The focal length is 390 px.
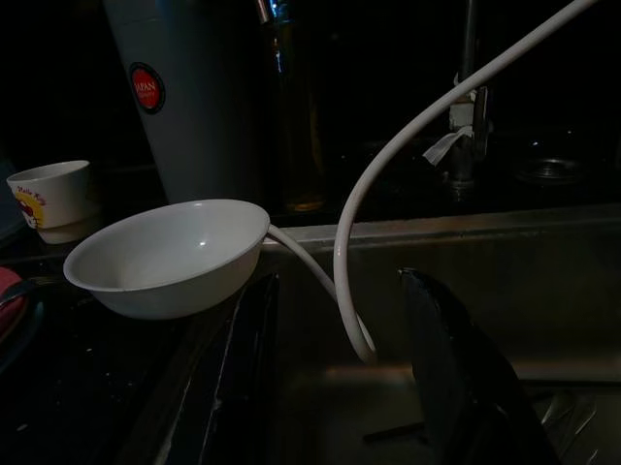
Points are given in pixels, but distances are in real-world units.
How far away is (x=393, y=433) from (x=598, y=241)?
30.6 centimetres

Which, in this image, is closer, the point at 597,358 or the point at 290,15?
the point at 290,15

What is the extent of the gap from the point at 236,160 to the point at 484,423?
389 millimetres

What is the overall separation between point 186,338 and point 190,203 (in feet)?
0.462

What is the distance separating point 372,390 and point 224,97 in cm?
38.0

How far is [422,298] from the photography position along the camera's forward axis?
0.092 metres

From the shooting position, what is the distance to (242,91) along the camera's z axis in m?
0.408

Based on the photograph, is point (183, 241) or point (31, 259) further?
point (31, 259)

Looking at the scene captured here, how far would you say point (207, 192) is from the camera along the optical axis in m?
0.427

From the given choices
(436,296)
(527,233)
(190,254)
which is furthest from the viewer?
(527,233)

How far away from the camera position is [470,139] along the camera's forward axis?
1.379ft

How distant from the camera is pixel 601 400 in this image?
44.2 centimetres

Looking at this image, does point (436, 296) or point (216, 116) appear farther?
point (216, 116)

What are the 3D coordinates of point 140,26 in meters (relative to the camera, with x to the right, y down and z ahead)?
(-0.155, -0.182, 0.359)

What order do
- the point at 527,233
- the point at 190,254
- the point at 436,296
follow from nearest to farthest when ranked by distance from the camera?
the point at 436,296
the point at 190,254
the point at 527,233

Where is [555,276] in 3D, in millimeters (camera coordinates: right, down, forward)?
(277, 58, 439)

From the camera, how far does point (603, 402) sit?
1.444ft

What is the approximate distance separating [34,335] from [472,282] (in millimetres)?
417

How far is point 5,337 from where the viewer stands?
0.858 ft

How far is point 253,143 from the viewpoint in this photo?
439 millimetres

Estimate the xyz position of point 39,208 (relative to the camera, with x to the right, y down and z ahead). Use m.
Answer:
(-0.304, -0.018, 0.439)

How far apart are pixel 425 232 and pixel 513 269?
0.355 feet

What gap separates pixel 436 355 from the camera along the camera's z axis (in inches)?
3.13
